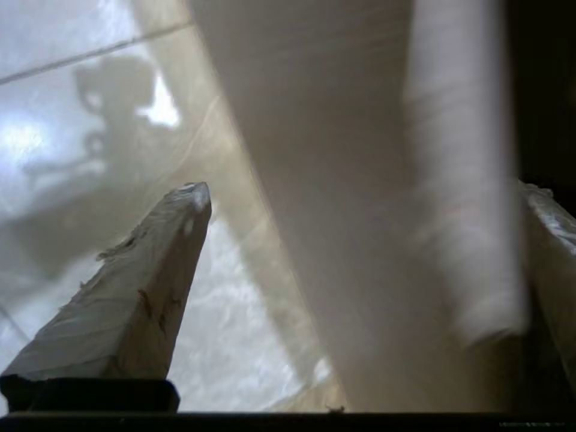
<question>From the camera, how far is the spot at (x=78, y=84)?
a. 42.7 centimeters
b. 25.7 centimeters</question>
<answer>a. 42.7 centimeters</answer>
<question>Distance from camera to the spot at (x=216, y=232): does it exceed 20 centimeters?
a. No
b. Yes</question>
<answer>b. Yes</answer>
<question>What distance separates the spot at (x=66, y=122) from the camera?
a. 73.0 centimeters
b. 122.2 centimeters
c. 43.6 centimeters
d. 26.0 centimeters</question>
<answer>c. 43.6 centimeters</answer>
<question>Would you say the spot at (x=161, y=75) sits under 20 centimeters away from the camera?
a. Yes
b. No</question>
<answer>b. No</answer>
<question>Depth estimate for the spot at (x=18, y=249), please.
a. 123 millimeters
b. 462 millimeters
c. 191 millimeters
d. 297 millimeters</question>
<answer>b. 462 millimeters</answer>
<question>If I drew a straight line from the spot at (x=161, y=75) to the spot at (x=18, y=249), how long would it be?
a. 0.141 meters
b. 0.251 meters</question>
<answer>b. 0.251 meters</answer>
